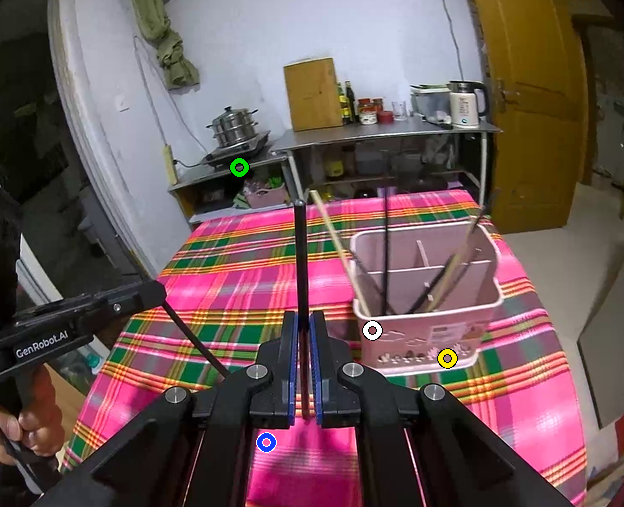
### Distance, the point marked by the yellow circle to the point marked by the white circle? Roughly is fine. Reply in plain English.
The distance is about 11cm.

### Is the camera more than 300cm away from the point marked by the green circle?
no

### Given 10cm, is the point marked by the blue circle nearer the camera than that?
no

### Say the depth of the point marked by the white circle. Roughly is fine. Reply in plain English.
About 23cm.

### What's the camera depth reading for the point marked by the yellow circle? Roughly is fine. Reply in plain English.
The depth is 26cm.

